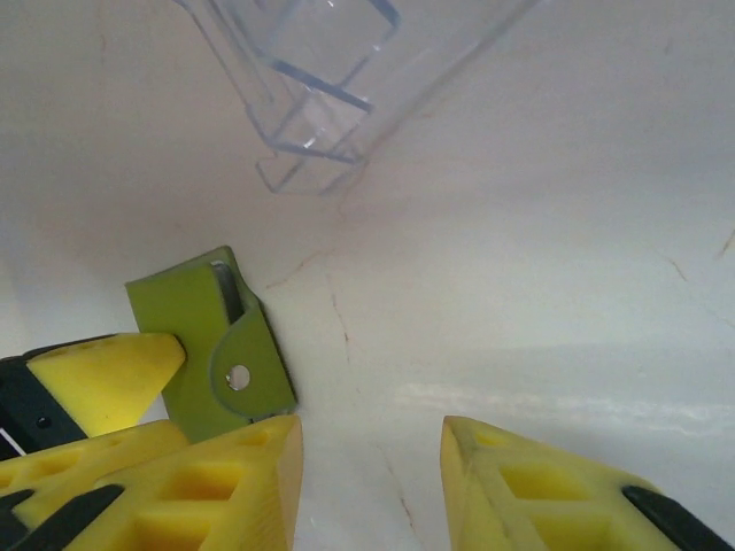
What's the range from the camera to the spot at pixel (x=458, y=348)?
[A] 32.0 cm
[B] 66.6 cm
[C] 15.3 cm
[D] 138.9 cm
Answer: [C] 15.3 cm
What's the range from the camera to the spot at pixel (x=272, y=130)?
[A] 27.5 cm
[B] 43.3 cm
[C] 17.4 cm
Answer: [C] 17.4 cm
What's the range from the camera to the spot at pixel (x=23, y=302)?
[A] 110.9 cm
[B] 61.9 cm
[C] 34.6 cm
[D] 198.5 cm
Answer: [C] 34.6 cm
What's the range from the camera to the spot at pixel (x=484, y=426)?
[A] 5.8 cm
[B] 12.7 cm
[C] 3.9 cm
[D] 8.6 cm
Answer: [D] 8.6 cm
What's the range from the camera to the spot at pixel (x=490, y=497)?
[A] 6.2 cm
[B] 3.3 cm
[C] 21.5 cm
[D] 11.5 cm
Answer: [A] 6.2 cm
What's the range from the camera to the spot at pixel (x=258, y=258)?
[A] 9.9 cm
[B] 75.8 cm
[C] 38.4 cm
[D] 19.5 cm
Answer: [D] 19.5 cm
